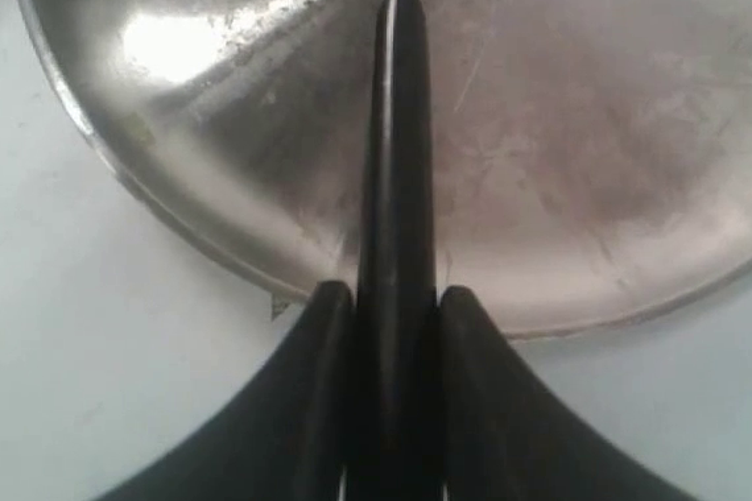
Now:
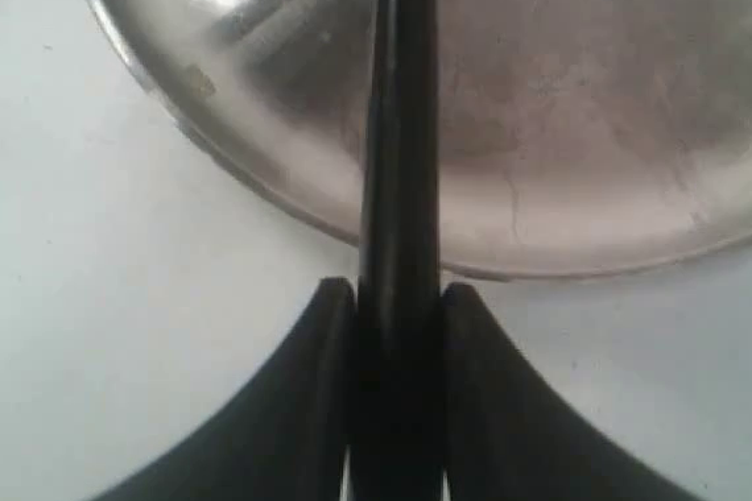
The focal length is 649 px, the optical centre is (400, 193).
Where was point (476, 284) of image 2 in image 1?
hidden
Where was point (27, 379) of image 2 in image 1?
out of view
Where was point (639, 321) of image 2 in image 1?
hidden
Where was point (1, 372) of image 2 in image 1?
out of view
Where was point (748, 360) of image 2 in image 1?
hidden
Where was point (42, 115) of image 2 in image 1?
out of view
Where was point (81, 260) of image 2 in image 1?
out of view
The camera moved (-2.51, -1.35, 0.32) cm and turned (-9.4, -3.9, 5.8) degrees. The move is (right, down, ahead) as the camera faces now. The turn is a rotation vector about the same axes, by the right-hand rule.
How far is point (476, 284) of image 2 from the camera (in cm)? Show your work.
In image 1: hidden, so can't triangulate
Depth ~ 19.1 cm
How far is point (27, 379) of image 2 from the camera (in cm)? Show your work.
In image 1: out of view, so can't triangulate
Depth ~ 20.2 cm
